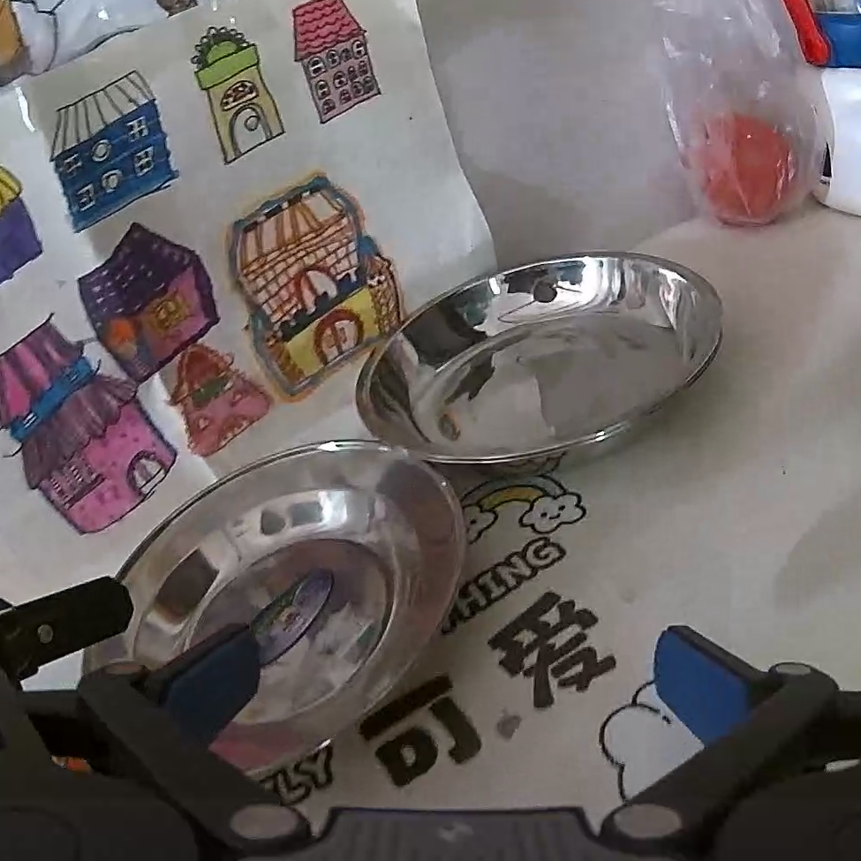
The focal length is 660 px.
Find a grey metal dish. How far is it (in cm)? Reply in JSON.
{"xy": [554, 355], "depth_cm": 30.7}
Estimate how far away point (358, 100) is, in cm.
29.0
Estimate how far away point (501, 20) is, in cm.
30.1
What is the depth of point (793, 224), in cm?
35.8
